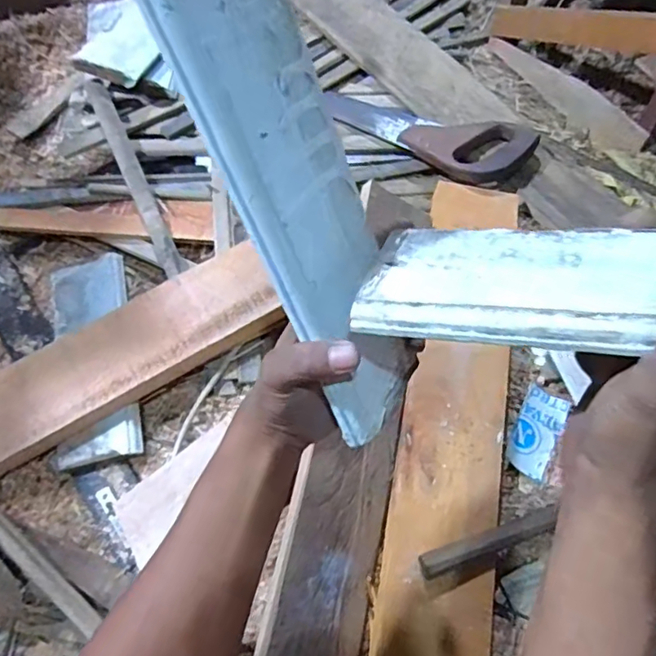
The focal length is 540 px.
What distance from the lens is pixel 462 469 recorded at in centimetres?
53.6

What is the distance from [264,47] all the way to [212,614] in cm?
30.3

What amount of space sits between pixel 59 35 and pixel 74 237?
38.8cm

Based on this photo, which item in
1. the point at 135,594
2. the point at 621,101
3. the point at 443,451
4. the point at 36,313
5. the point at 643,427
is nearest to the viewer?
the point at 643,427

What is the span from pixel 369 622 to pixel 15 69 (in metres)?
0.925

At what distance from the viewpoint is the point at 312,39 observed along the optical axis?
852 millimetres

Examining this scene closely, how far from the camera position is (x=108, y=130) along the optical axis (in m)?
0.740

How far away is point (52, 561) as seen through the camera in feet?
1.687

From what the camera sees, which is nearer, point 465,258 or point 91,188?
point 465,258

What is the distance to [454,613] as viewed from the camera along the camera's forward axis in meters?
0.476

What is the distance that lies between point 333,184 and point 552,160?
0.511 meters

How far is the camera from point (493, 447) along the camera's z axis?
0.549 m

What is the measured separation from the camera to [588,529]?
0.839 feet

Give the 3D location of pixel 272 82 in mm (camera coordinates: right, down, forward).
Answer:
(-27, -118, 269)

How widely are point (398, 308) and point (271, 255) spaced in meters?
0.069

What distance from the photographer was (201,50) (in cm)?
23.1

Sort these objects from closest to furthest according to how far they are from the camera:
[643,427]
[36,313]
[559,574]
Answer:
1. [643,427]
2. [559,574]
3. [36,313]

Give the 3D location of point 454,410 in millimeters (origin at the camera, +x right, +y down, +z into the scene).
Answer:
(132, 87, 562)

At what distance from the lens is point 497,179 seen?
703 millimetres

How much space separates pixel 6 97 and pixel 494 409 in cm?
83.9

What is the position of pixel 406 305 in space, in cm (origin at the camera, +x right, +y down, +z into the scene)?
(3.9, -1.0, 26.8)

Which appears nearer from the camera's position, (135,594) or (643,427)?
(643,427)

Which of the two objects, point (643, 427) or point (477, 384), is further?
point (477, 384)
